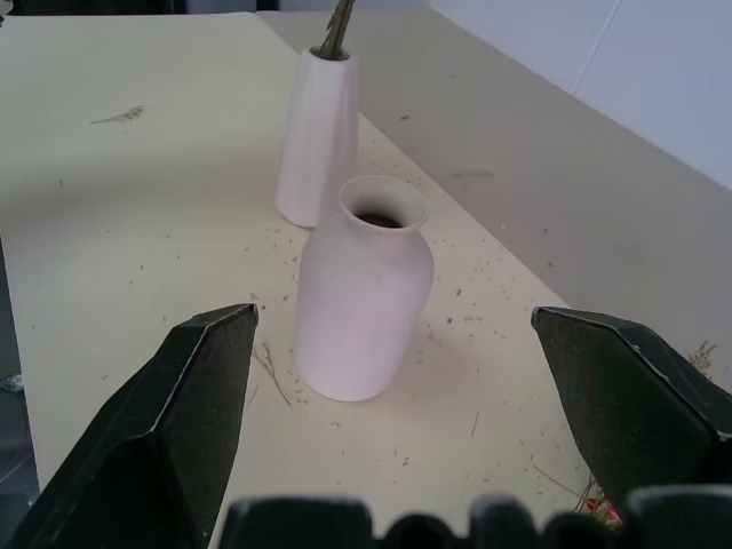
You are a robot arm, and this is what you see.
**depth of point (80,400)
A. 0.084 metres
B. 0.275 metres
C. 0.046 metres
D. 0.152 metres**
B

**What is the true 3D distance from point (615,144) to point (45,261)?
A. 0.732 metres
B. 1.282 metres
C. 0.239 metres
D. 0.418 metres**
A

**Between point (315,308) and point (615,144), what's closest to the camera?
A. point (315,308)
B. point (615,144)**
A

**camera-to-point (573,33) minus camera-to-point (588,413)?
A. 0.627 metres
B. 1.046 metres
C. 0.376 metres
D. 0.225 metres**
A

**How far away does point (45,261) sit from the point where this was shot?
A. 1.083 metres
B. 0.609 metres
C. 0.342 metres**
C

